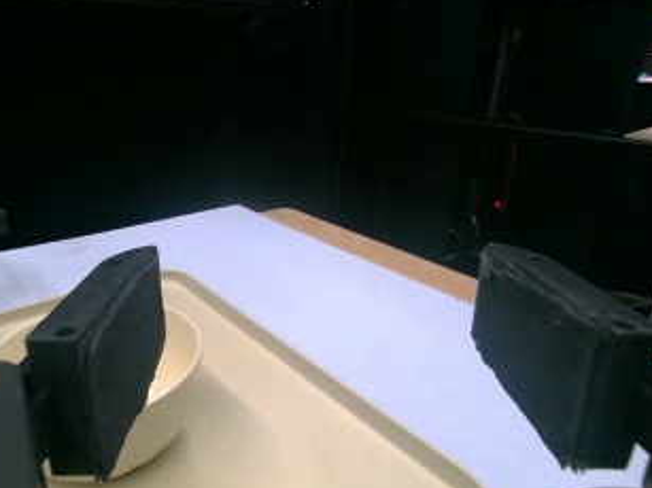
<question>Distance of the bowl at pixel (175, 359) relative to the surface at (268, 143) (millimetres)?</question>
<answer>1216 millimetres</answer>
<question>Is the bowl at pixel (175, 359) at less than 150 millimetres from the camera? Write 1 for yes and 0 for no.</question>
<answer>0</answer>
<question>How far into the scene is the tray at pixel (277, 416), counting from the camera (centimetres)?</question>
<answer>30.5 centimetres</answer>
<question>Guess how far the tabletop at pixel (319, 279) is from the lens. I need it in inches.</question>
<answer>20.2 inches</answer>
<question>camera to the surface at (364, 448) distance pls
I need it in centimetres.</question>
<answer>28.6 centimetres</answer>
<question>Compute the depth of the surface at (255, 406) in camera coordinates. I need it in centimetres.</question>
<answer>31.3 centimetres</answer>
